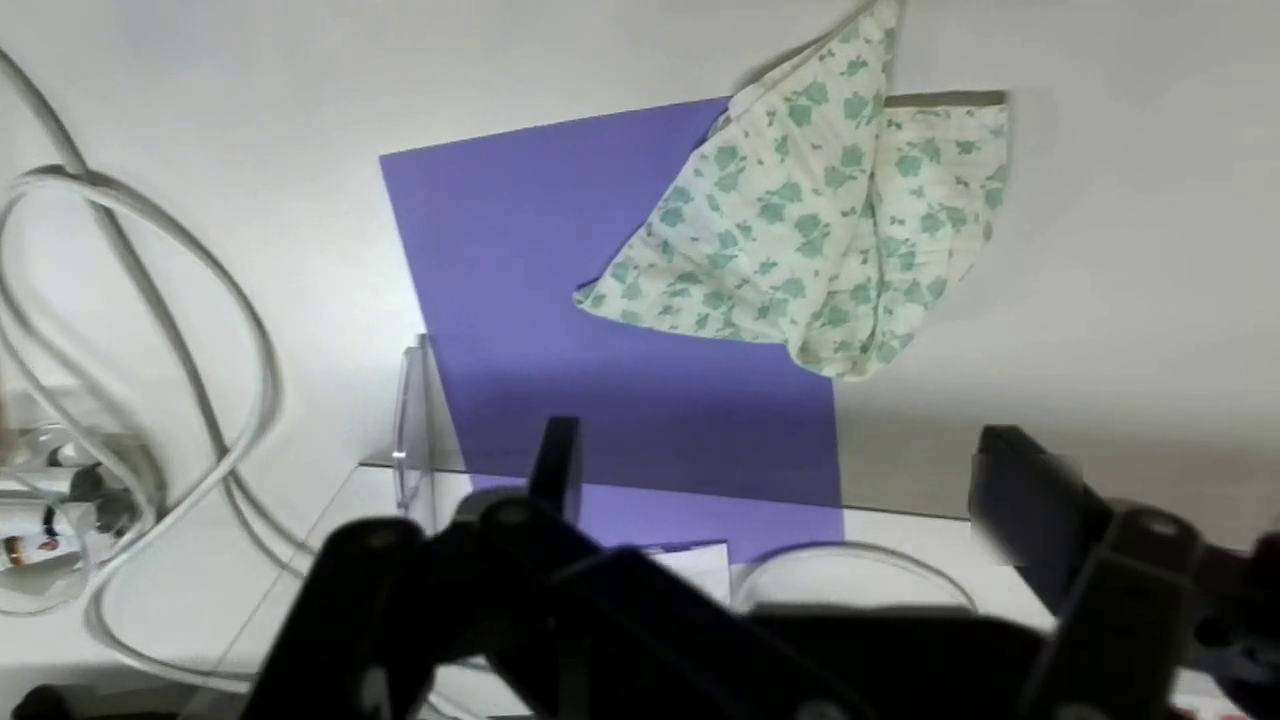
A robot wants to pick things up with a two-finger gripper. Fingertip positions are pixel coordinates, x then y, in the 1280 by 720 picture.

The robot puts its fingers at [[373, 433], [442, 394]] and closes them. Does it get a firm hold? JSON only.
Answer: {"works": true}

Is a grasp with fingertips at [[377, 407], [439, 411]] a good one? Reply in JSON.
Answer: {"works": true}

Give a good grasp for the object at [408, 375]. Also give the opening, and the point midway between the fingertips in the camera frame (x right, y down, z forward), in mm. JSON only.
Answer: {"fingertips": [[386, 416], [431, 420]], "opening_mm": 30, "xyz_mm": [-155, 37, 485]}

